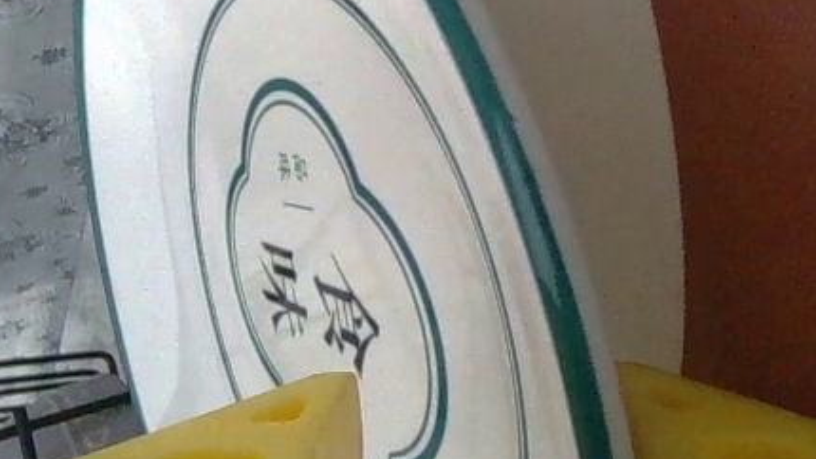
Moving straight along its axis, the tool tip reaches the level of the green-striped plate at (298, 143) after 6 cm.
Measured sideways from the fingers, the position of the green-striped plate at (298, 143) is 3 cm left.
